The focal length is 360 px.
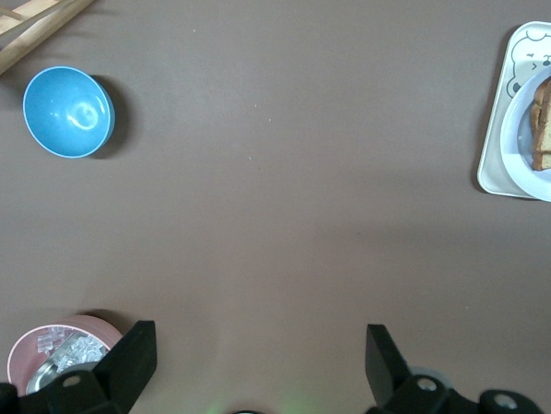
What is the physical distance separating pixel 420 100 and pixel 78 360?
73.2 cm

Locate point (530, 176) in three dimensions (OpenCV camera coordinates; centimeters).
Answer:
(42.7, -5.1, 58.2)

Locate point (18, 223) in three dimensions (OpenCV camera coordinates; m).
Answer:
(-0.462, 0.030, 0.649)

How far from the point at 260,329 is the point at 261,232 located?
0.618ft

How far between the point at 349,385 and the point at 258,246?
33.0cm

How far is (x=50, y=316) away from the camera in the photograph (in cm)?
68.5

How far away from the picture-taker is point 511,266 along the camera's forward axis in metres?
0.618

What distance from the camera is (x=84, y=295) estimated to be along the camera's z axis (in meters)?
0.672

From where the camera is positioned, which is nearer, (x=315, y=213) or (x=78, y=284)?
(x=315, y=213)

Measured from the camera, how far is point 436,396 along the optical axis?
0.097 metres

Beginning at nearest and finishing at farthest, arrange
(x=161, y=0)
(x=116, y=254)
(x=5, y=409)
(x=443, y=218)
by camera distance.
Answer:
(x=5, y=409)
(x=161, y=0)
(x=443, y=218)
(x=116, y=254)

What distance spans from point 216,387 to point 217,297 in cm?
19.3

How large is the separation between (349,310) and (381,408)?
590mm

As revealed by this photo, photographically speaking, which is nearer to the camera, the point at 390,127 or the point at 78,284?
the point at 390,127

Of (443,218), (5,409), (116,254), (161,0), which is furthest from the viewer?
(116,254)

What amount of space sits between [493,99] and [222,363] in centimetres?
67.0

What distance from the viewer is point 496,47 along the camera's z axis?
0.549 metres

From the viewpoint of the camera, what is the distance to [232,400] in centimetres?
70.4

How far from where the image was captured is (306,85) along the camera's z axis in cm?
57.5

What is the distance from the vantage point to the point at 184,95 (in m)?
0.588

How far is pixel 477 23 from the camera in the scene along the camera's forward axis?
0.543 meters

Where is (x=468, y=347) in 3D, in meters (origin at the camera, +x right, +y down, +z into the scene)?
(0.362, 0.263, 0.654)
